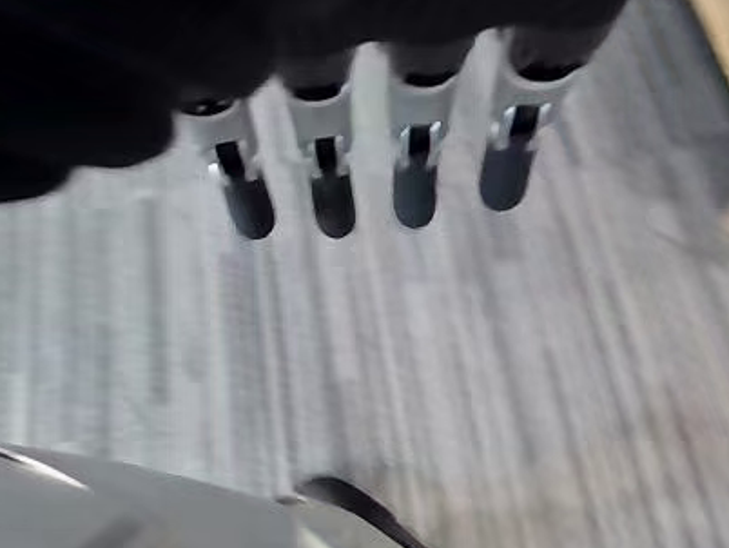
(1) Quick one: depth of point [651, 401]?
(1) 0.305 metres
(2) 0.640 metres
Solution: (2) 0.640 metres
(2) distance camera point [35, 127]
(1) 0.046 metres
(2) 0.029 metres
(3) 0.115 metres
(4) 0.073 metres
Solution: (4) 0.073 metres
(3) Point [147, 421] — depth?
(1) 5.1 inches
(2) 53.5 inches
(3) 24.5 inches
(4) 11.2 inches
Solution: (3) 24.5 inches
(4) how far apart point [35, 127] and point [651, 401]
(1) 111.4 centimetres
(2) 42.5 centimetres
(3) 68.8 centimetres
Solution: (3) 68.8 centimetres
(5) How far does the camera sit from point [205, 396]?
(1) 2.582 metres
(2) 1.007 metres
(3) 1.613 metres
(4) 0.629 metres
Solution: (4) 0.629 metres
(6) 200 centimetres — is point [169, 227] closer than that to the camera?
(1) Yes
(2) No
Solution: (1) Yes
